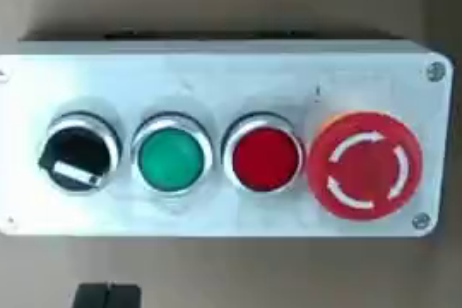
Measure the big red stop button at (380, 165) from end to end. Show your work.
Actual span ≈ 3.9 cm
Edge pixels: (307, 165), (421, 165)
Span in the image = 421 − 307 = 114 px
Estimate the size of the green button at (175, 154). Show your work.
Actual span ≈ 2.2 cm
Edge pixels: (148, 182), (193, 137)
Span in the image = √((193 − 148)² + (182 − 137)²) = 64 px
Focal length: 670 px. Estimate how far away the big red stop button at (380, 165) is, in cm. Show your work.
Depth = focal length × actual span / span in the image = 670 × 3.9 / 114 = 22.9 cm
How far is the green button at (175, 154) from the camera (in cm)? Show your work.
Depth = focal length × actual span / span in the image = 670 × 2.2 / 64 = 23.0 cm
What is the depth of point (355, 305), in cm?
33.2
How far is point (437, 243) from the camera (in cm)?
32.3
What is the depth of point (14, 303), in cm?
33.7
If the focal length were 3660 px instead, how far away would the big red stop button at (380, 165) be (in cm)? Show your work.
Depth = focal length × actual span / span in the image = 3660 × 3.9 / 114 = 125.2 cm
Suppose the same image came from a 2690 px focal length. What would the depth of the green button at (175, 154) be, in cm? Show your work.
Depth = focal length × actual span / span in the image = 2690 × 2.2 / 64 = 92.5 cm
